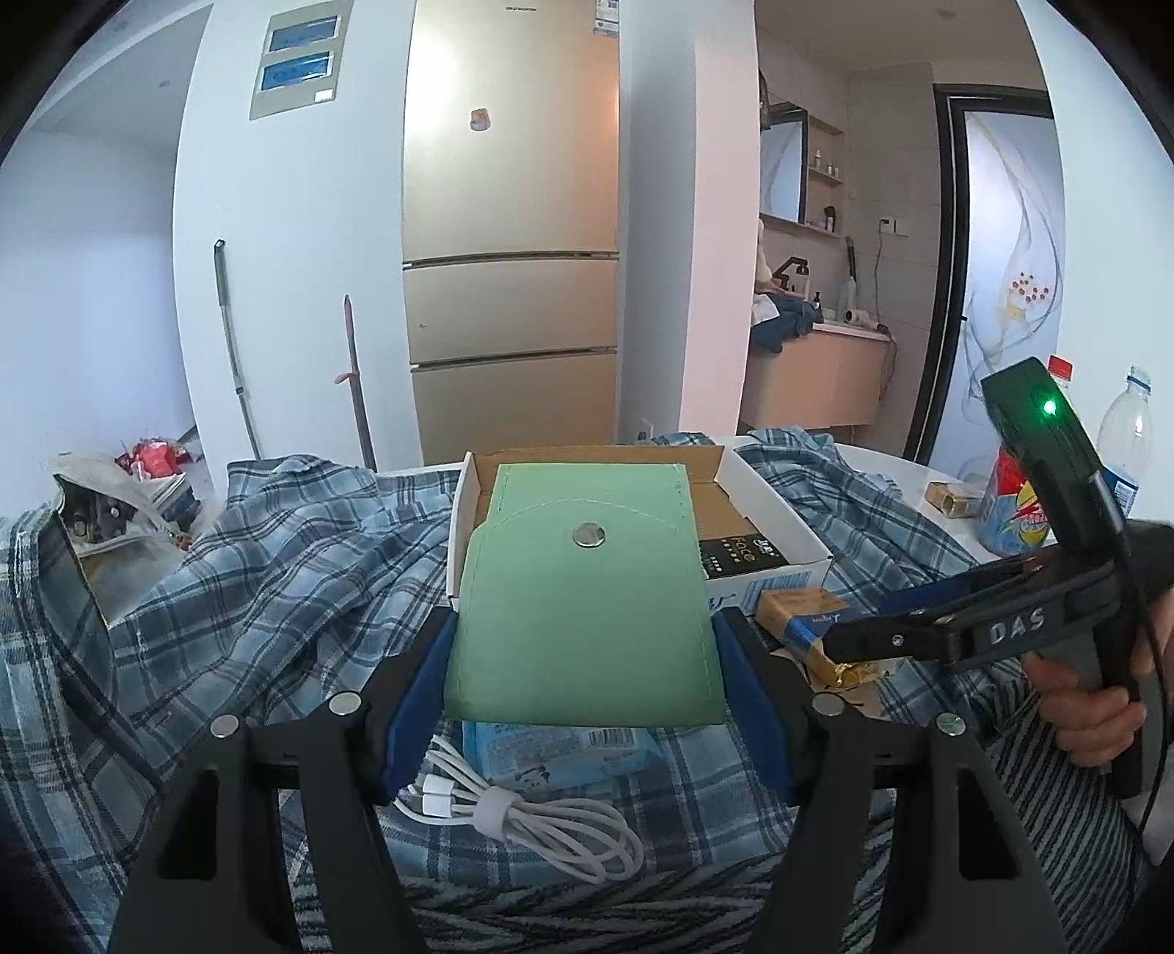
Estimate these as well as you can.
Q: Pulled directly away from the camera, would the blue packet seen at (511, 756) lead the way ahead of the green pouch?
A. yes B. no
A: A
Q: If a second camera were placed far out along the first camera's view direction, facing back at it, which object would it see as more distant, the green pouch or the blue packet seen at (511, 756)?
A. the blue packet B. the green pouch
A: B
